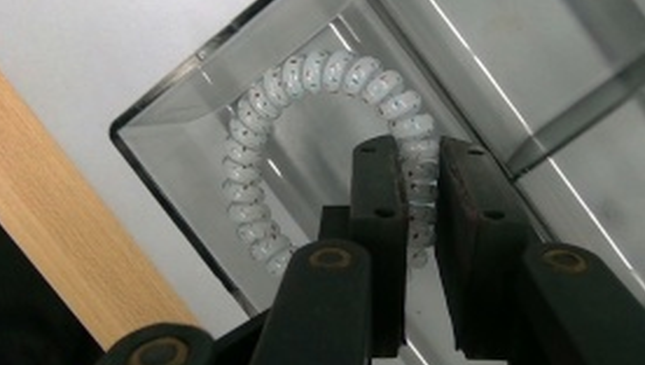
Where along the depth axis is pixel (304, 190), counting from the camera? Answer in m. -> 0.147 m or so.
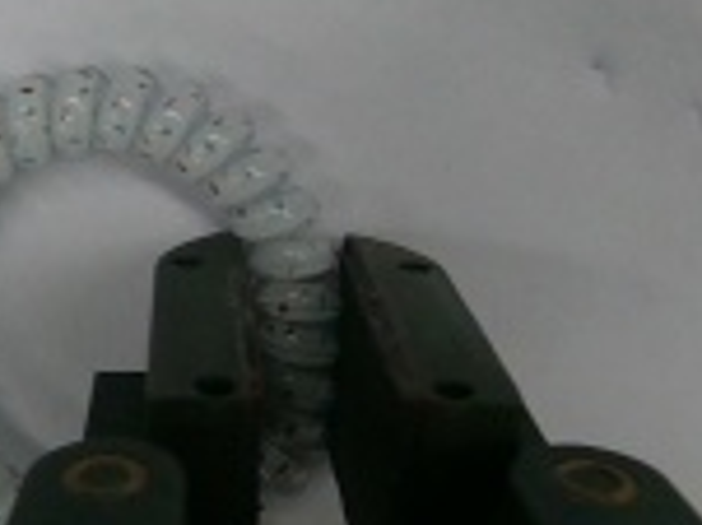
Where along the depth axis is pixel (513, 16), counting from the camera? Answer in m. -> 0.107 m or so.
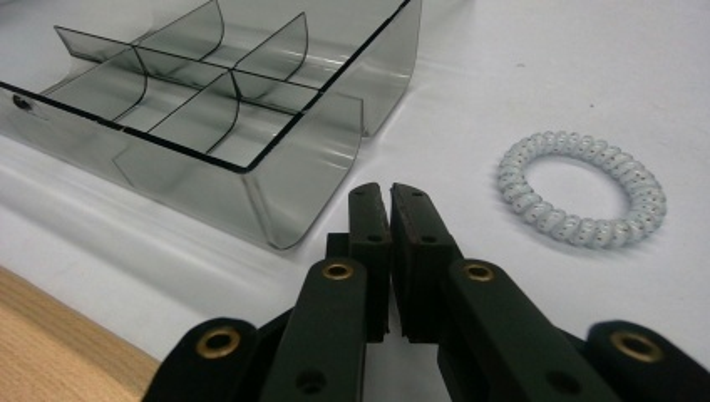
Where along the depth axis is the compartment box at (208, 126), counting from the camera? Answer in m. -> 0.152 m or so.
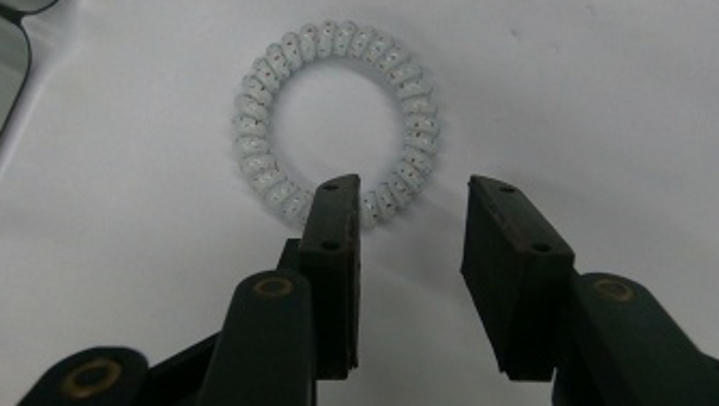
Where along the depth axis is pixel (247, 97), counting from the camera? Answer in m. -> 0.117 m or so.
